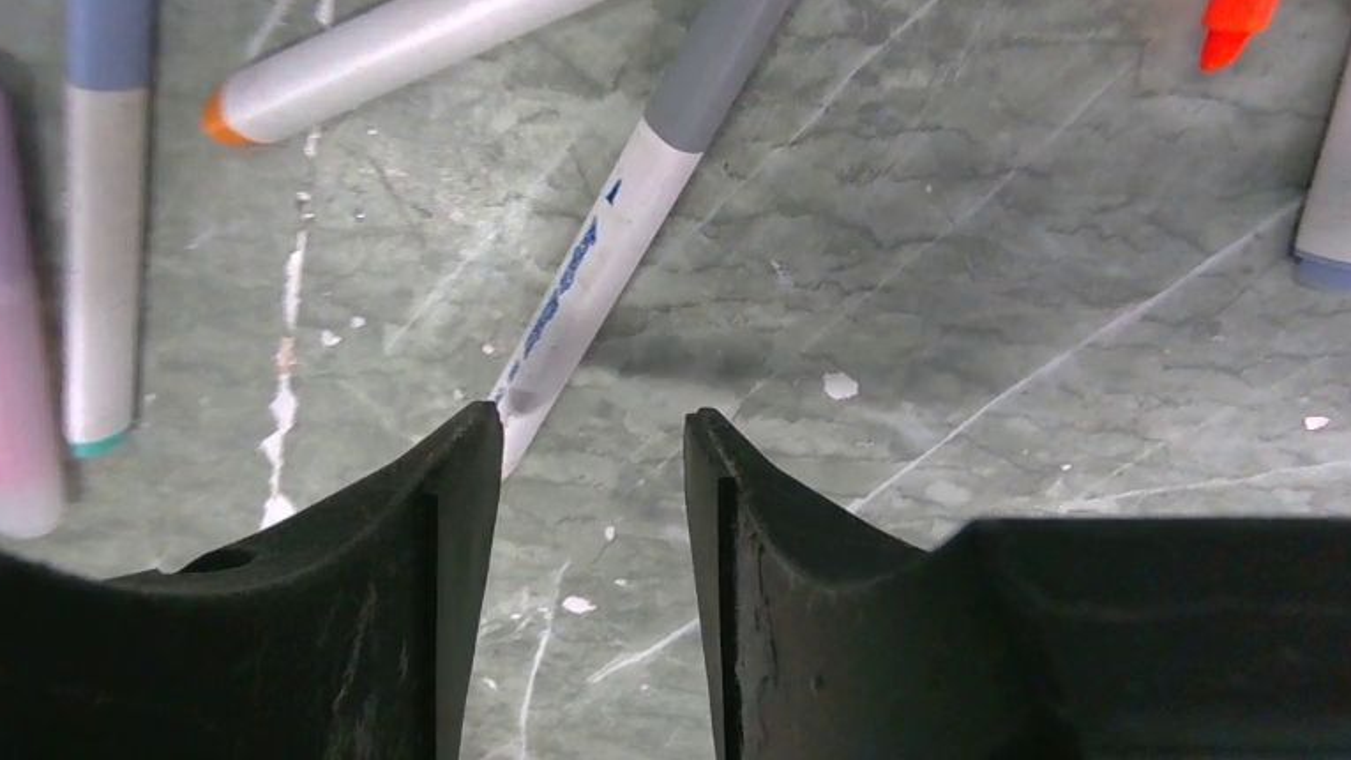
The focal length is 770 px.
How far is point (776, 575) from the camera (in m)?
0.070
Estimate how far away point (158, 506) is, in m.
0.201
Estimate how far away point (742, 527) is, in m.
0.090
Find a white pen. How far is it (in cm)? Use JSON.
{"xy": [735, 25], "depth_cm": 12.4}
